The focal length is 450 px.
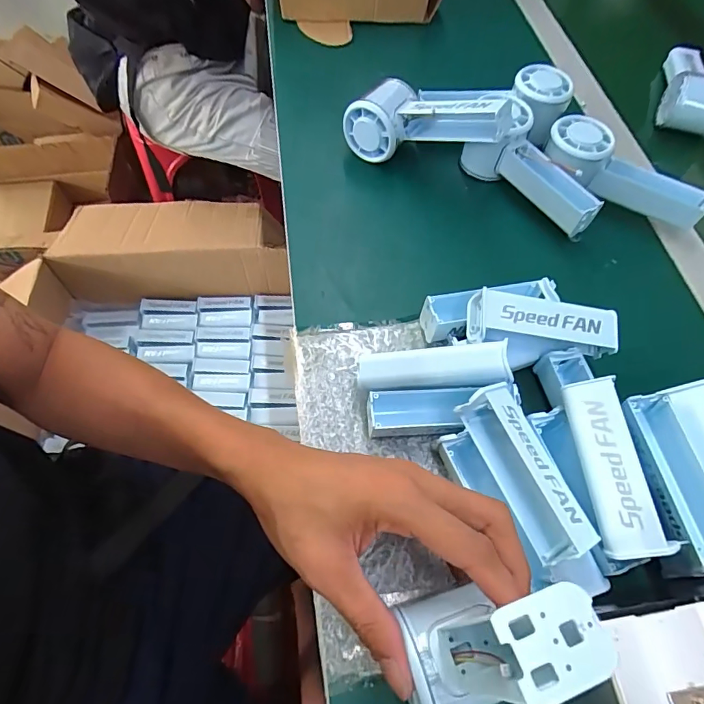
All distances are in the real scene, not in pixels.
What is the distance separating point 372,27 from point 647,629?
65.7cm

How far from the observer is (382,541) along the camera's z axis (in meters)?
0.28

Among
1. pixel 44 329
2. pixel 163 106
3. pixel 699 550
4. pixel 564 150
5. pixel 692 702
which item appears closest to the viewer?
pixel 692 702

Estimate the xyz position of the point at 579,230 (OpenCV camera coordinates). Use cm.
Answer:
(20.3, -10.8, 39.8)

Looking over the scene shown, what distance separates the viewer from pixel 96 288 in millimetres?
879

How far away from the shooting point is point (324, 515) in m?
0.23

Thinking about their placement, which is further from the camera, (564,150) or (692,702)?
(564,150)

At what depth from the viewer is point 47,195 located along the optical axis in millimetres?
1173

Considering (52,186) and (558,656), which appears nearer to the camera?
(558,656)

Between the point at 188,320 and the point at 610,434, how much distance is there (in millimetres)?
776

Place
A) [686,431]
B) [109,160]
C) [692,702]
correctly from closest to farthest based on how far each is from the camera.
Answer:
1. [692,702]
2. [686,431]
3. [109,160]

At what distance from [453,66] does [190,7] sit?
418 mm

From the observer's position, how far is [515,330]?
306mm

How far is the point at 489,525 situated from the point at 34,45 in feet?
4.78

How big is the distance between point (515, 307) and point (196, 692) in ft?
1.37

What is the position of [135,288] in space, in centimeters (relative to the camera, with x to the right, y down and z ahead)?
(-41.9, -12.3, 88.7)

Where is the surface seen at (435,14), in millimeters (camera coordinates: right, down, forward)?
(109, -441, 586)

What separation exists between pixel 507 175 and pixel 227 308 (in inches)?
23.81

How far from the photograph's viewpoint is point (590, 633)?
0.445 feet

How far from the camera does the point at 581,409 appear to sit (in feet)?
0.91

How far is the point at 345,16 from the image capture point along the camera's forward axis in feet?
1.85

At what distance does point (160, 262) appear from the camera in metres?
0.82

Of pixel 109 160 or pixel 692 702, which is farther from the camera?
pixel 109 160
